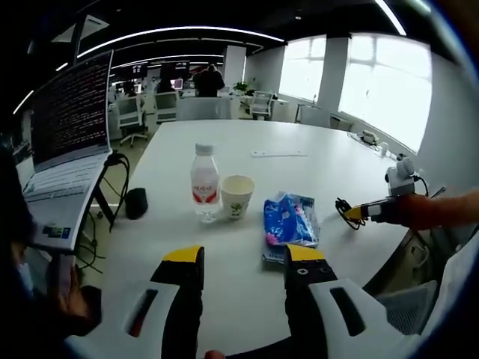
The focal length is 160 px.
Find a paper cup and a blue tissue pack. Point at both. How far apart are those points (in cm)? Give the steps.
Paper cup: at (237, 195), depth: about 30.1 cm
Blue tissue pack: at (288, 221), depth: about 31.2 cm
Difference across the image: about 11.9 cm
Depth difference = 31.2 - 30.1 = 1.1 cm
Distance = sqrt(difference across the image^2 + depth difference^2) = sqrt(11.9^2 + 1.1^2) = 12.0 cm
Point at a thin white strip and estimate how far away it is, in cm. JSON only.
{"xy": [280, 154], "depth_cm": 67.7}
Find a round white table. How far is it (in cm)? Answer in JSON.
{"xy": [299, 143], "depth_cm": 84.6}
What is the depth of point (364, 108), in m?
1.931
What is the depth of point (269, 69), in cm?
442.7
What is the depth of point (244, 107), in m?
3.501
